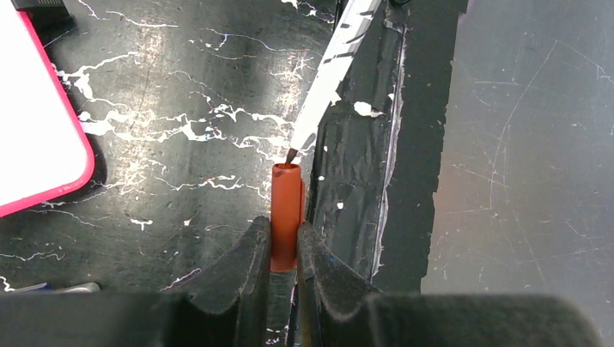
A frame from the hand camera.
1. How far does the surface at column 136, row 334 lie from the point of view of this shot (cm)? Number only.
3.0
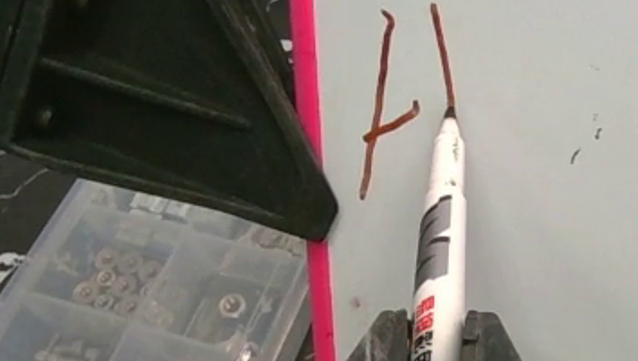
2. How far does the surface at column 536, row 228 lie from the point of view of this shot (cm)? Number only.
19.4
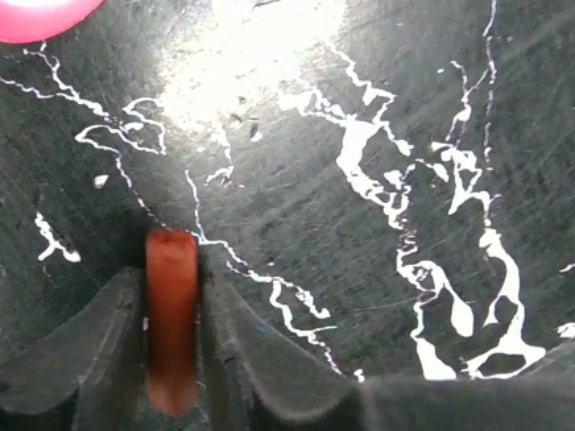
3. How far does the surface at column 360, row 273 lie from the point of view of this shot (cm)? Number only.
17.0
